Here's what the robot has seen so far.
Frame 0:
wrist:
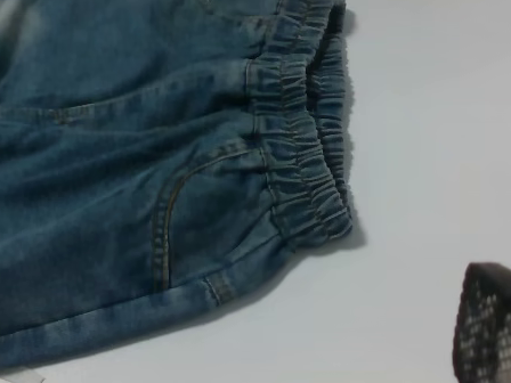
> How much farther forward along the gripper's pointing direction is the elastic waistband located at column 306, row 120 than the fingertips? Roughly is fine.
Approximately 33cm
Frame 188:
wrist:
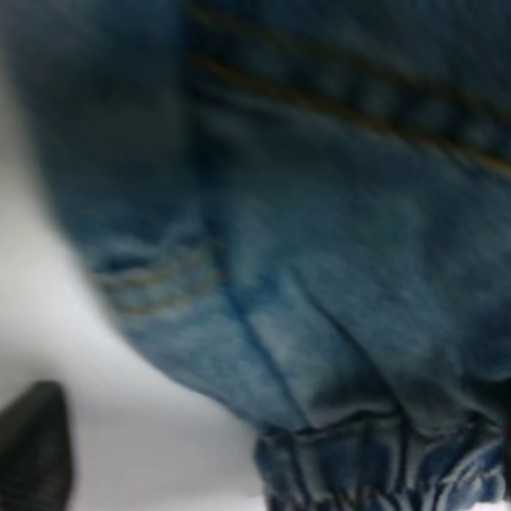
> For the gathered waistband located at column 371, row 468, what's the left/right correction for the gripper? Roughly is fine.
2cm right
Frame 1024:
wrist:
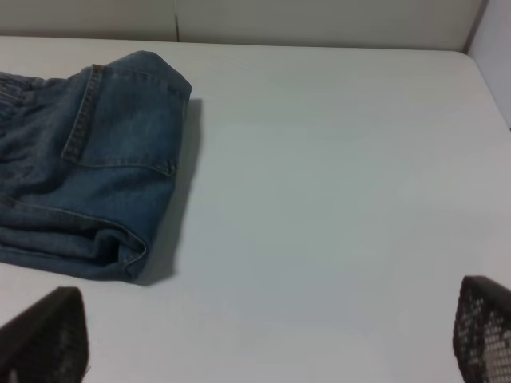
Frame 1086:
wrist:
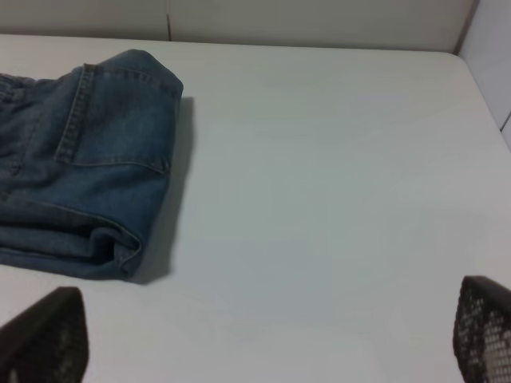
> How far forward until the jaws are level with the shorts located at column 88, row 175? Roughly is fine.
Approximately 33cm
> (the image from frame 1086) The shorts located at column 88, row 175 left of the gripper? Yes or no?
Yes
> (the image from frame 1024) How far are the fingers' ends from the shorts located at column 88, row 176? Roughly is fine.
Approximately 37cm
